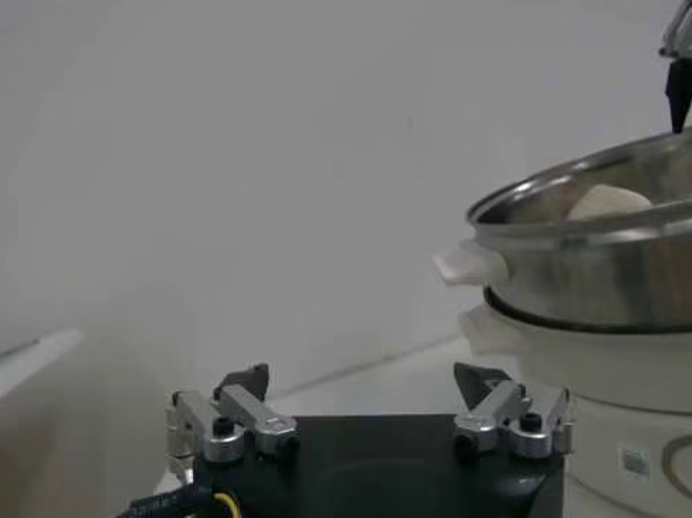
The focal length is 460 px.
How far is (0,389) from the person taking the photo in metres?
0.441

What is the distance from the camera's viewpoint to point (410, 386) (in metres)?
0.601

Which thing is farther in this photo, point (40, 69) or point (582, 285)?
point (40, 69)

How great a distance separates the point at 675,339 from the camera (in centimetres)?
25.7

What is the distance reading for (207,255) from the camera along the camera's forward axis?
659 millimetres

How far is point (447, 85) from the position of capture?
2.077 ft

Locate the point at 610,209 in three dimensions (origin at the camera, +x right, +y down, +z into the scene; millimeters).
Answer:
(233, -44, 409)

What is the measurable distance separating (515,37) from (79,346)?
755 mm

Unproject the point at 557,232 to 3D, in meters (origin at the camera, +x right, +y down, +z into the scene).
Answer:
(0.128, -0.016, 0.282)

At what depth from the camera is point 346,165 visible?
2.123 feet

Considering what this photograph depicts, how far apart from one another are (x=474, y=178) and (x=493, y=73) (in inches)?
5.56

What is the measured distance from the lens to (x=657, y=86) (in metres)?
0.634

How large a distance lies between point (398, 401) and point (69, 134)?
1.845 ft

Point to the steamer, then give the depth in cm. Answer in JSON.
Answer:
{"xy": [644, 266], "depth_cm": 25.4}

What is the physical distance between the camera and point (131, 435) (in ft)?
2.303

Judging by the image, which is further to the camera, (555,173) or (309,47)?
(309,47)

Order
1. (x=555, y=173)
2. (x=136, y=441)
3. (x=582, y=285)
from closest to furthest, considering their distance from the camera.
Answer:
1. (x=582, y=285)
2. (x=555, y=173)
3. (x=136, y=441)

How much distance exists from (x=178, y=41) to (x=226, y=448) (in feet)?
1.975
